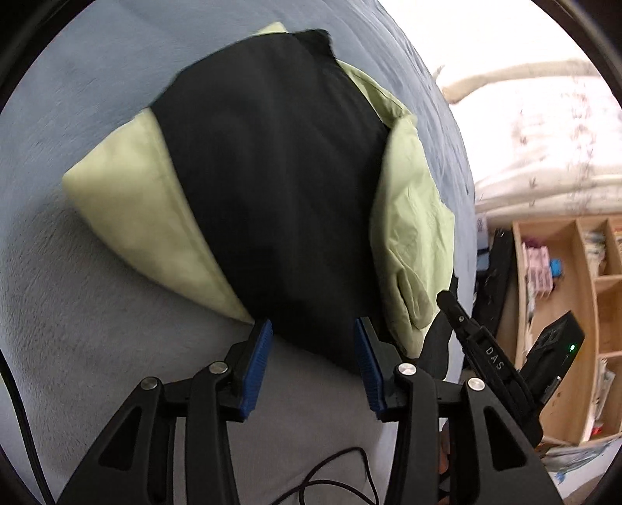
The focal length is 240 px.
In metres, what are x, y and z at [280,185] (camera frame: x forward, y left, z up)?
(0.133, 0.017, 0.045)

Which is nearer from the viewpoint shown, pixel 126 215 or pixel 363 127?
pixel 126 215

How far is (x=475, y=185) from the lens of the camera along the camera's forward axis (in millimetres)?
1073

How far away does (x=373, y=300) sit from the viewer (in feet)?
0.68

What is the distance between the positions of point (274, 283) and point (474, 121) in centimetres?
130.4

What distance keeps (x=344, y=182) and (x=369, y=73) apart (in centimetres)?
24.1

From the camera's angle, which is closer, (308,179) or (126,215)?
(126,215)

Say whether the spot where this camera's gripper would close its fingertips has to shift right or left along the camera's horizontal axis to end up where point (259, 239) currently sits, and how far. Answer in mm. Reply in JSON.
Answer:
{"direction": "left", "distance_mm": 26}

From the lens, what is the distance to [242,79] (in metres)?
0.11

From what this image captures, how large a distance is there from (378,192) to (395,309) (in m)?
0.10

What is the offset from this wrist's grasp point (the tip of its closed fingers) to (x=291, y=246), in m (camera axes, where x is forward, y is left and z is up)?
(0.007, 0.010, 0.045)

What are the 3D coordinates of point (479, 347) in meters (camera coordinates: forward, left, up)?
(0.144, -0.132, -0.064)

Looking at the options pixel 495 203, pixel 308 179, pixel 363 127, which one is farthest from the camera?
pixel 495 203

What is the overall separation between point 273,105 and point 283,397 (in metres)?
0.20

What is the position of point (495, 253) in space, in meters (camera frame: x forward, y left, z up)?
(1.018, -1.000, 0.058)

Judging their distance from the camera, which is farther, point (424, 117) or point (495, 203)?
point (495, 203)

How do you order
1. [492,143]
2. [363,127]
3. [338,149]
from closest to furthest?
[338,149]
[363,127]
[492,143]

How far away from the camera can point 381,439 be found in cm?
24.2

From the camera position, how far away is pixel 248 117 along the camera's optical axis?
0.12 m

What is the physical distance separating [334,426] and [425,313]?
5.26 inches

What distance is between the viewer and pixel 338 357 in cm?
17.9

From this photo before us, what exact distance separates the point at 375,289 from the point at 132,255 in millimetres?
187

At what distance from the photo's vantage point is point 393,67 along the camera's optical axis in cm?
33.9

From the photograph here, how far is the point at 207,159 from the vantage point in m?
0.10

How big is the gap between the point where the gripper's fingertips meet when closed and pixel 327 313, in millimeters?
32

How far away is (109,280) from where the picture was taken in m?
0.08

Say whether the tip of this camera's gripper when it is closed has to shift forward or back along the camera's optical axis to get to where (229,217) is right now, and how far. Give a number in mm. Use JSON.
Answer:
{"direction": "back", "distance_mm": 21}
